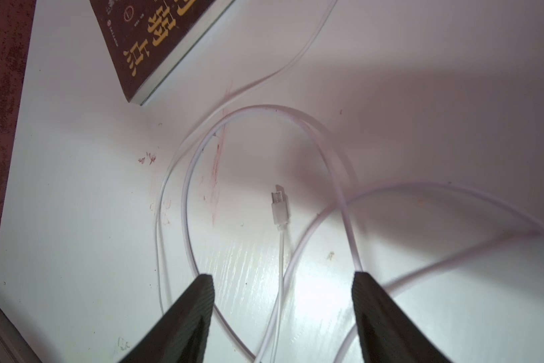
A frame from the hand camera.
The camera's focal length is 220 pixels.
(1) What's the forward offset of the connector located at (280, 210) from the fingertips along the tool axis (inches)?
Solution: About 2.8 in along the axis.
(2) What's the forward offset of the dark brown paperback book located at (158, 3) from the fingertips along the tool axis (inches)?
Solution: About 7.4 in along the axis.
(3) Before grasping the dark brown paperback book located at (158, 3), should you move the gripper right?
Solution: no
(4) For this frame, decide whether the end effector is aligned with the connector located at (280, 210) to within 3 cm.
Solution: yes
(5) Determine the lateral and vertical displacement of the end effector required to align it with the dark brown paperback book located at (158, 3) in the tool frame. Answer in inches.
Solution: It's 4.6 in left and 4.6 in up in the gripper's frame.
